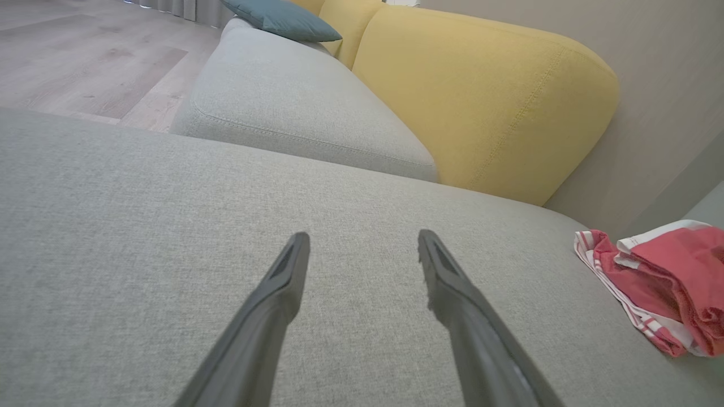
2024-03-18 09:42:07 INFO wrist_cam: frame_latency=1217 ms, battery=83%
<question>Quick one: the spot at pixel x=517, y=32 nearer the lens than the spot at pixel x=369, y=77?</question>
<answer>Yes.</answer>
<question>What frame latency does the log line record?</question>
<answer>The log line records a frame latency of 1217 ms.</answer>
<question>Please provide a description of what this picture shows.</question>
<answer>The picture shows two gripper fingers over a grey sofa with yellow back cushions, with a teal cushion in the background and a folded red and white cloth on the right.</answer>
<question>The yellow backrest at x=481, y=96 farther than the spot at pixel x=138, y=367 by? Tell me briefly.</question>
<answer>by 510 millimetres</answer>
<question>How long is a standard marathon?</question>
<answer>A standard marathon is 42.195 kilometres long.</answer>
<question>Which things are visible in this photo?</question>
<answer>Sofa, cushions, folded cloth, gripper fingers, floor</answer>
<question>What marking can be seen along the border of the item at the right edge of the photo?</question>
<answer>White bands</answer>
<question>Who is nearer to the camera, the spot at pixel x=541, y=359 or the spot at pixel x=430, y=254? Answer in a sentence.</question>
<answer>The spot at pixel x=430, y=254 is the nearer one.</answer>
